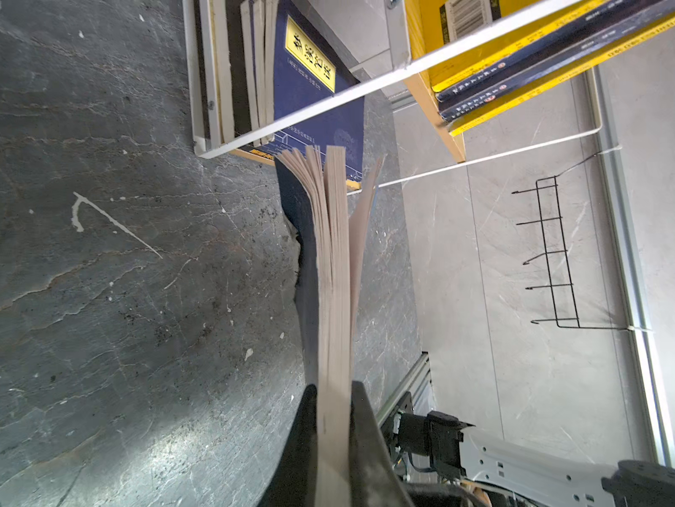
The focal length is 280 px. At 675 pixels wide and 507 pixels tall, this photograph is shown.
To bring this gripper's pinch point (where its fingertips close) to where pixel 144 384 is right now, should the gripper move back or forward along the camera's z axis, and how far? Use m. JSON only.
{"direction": "forward", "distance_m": 0.119}

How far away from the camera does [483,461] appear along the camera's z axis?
0.455 meters

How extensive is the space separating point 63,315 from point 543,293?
0.885 metres

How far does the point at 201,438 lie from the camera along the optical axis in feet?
0.822

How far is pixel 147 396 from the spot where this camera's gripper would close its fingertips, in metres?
0.193

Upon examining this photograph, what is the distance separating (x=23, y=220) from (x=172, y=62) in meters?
0.176

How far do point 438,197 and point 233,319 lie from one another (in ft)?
2.403

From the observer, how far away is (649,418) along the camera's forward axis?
63.9 centimetres

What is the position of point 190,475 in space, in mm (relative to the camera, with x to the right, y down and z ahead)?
(-121, 170, 240)

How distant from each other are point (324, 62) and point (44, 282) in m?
0.316

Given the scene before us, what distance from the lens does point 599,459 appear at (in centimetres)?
68.9

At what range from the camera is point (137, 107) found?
0.226m

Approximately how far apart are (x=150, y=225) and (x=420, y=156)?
79.8 centimetres

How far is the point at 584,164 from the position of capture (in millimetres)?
667

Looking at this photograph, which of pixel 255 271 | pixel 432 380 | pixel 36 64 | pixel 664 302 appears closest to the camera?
pixel 36 64

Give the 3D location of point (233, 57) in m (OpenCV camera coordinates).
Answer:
(-0.096, -0.169, 0.252)

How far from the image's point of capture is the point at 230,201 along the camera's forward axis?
300 millimetres

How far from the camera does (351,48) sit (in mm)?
626

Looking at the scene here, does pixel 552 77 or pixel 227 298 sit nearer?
pixel 552 77

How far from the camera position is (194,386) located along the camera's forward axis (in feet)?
0.815

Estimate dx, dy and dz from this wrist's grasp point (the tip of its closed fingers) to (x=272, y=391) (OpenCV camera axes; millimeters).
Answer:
(-72, 97, 229)

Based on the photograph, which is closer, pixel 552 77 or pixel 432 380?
pixel 552 77

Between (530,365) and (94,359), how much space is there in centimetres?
89.1

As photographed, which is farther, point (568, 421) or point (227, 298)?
point (568, 421)

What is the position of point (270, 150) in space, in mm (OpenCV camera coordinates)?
(-66, -96, 275)

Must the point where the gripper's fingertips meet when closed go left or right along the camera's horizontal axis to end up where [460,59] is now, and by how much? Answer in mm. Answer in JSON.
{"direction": "right", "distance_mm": 91}

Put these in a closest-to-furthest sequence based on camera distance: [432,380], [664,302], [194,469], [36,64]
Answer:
[36,64]
[194,469]
[664,302]
[432,380]
